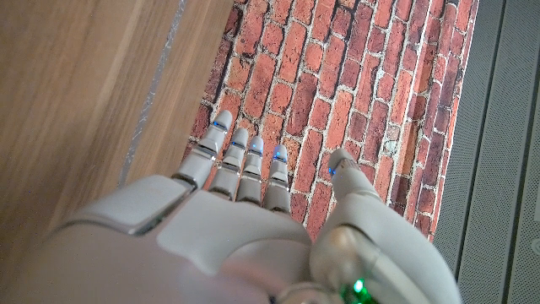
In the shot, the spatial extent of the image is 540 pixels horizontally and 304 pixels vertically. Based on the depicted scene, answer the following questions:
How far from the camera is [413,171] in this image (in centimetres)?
63.8

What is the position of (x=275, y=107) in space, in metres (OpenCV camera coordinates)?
(0.007, -0.140, 0.558)

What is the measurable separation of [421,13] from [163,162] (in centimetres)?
94.1

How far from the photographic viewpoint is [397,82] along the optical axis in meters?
0.645

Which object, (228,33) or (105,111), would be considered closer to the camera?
(105,111)

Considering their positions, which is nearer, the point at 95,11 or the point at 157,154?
the point at 95,11

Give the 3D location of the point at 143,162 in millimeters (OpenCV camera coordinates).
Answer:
(-203, 6, 292)

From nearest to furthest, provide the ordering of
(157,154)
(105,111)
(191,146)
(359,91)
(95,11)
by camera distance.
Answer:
(95,11) < (105,111) < (157,154) < (191,146) < (359,91)

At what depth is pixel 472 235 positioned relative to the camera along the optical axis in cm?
106.2

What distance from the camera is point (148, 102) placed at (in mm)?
258

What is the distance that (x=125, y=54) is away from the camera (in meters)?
0.189

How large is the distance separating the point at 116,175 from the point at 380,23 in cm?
82.3

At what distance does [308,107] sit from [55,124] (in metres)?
0.529

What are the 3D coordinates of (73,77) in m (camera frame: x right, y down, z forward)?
(-0.153, -0.058, 0.144)

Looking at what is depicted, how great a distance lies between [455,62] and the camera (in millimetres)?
702

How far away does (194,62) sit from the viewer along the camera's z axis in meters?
0.384

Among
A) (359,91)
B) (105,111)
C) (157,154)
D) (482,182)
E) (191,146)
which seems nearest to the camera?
(105,111)

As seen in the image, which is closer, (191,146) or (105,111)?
(105,111)

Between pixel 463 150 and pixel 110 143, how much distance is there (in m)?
1.647

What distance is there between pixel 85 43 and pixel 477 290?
64.27 inches

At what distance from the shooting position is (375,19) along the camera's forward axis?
63.4 cm

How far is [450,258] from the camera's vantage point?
1093mm

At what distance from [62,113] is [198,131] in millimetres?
376
